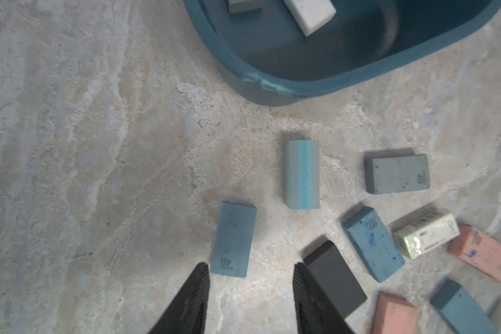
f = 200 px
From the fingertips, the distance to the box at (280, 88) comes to 8 cm.
